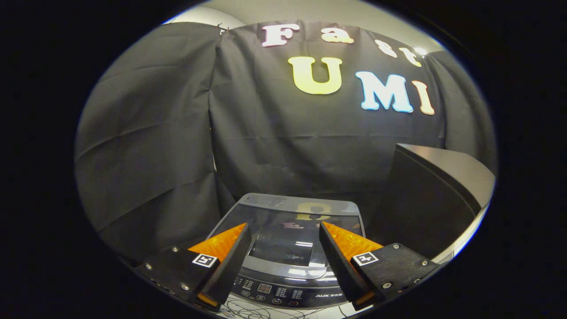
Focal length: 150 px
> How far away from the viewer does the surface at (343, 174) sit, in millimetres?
823 millimetres
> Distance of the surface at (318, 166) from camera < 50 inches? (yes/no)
yes
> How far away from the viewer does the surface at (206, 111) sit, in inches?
25.5 inches
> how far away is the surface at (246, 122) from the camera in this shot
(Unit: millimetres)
738 millimetres
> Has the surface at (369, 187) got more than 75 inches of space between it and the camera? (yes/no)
no
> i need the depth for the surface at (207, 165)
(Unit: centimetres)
70.8 centimetres
